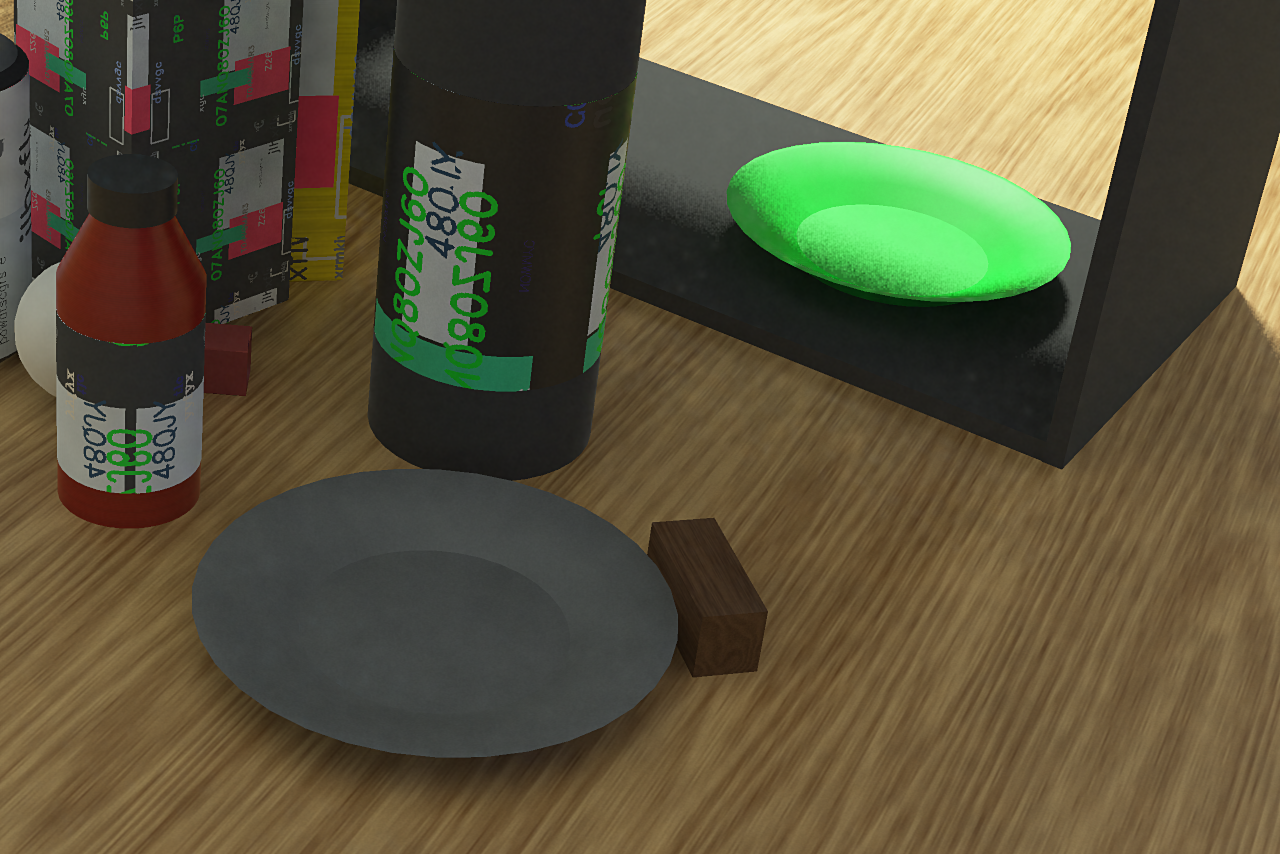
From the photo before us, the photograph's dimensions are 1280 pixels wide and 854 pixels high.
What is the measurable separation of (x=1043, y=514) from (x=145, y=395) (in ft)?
1.142

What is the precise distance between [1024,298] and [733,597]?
1.022 ft

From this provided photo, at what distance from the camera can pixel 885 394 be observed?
0.993 meters

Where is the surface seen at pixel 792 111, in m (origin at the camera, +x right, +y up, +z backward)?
(0.077, 0.160, -1.214)

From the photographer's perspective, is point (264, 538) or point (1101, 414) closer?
point (264, 538)

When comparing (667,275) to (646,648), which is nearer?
(646,648)

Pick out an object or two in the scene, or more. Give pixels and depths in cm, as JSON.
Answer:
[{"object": "plate", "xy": [898, 223], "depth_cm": 110.8}, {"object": "bottle", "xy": [130, 352], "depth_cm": 81.2}]

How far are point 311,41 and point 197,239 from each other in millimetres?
93

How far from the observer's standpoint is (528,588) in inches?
33.12

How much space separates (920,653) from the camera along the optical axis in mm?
843

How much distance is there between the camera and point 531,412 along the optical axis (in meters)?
0.893

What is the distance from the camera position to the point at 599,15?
2.677 feet

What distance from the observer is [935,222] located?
1.114 metres

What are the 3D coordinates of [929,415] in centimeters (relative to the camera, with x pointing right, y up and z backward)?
(11.9, 0.5, -98.6)

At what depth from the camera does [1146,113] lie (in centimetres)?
88.2

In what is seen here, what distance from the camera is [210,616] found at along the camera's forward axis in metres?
0.788

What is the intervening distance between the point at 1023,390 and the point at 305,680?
0.362 metres

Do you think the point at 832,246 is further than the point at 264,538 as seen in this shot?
Yes
